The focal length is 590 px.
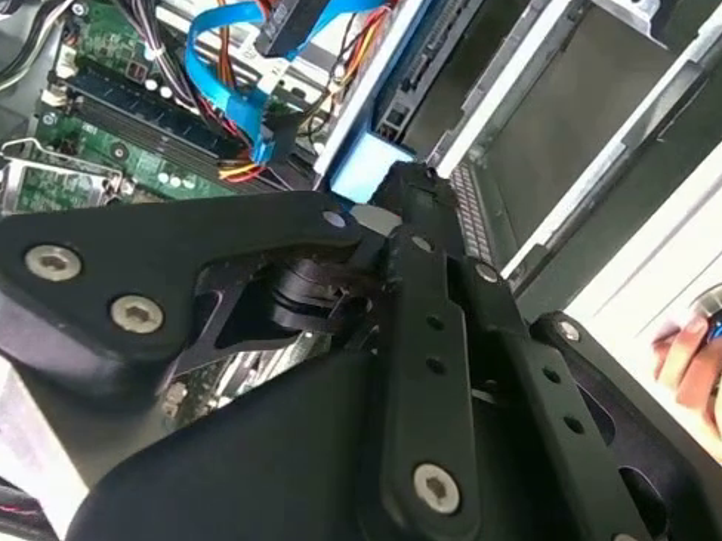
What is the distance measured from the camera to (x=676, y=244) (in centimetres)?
40.2

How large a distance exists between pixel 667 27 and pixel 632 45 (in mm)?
77

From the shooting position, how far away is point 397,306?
0.299 feet

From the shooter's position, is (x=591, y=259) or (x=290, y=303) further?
(x=591, y=259)

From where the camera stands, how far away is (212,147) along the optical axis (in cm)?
34.1

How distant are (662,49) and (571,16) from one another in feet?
0.388

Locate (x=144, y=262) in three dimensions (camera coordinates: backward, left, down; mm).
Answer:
(-79, 29, -1)

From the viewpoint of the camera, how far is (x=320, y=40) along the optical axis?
328 mm

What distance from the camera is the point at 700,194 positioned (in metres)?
0.379

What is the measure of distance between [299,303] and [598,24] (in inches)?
9.76

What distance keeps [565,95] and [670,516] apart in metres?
0.234

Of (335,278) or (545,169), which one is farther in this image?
(545,169)

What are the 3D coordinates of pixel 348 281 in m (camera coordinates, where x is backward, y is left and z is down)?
(-0.110, 0.002, 0.002)

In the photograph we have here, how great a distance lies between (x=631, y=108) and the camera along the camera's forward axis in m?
0.217

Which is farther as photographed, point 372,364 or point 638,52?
point 638,52

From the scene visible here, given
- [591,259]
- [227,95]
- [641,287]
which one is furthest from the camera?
[641,287]

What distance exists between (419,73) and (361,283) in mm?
105

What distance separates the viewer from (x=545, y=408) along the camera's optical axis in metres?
0.085

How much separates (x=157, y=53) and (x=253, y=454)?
9.39 inches

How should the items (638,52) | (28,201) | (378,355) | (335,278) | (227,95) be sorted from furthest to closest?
(28,201) → (638,52) → (227,95) → (335,278) → (378,355)

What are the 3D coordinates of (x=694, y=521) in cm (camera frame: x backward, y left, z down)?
(-8.8, -5.0, 3.7)

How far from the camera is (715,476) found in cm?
9.3

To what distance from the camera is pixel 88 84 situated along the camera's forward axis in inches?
12.45
